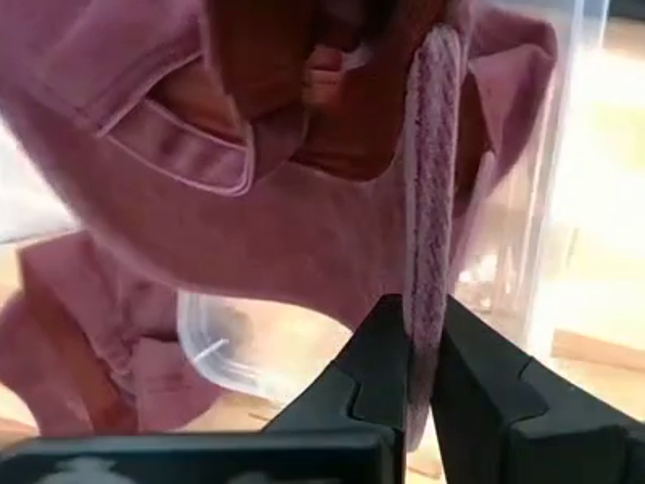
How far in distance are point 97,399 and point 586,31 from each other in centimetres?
48.8

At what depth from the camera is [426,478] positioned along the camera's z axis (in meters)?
0.409

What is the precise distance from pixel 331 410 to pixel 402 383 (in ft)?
0.039

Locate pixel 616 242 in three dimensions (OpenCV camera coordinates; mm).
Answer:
(203, 1, 343)

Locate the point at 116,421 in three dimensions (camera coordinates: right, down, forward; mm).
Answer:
(-174, 153, 467)

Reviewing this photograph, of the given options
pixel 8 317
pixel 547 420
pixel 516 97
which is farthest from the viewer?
pixel 8 317

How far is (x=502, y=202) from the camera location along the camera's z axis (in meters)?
0.367

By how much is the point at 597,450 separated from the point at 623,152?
0.354 m

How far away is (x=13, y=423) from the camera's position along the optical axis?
0.546 metres

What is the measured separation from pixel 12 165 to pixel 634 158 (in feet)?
1.733

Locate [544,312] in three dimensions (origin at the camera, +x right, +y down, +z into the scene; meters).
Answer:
(0.160, 0.051, 0.365)

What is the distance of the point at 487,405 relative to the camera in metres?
0.066

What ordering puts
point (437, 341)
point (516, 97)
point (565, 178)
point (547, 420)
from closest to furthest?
point (547, 420), point (437, 341), point (516, 97), point (565, 178)

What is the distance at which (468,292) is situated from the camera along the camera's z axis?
0.381 m

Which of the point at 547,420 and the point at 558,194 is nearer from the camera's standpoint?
the point at 547,420

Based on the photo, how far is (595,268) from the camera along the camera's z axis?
1.147 ft

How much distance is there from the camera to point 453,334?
0.085 meters

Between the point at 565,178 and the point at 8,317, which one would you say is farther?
the point at 8,317

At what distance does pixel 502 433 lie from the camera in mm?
61

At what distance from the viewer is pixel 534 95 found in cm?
29.5

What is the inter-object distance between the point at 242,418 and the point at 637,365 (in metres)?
0.316

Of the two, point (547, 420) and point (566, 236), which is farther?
point (566, 236)
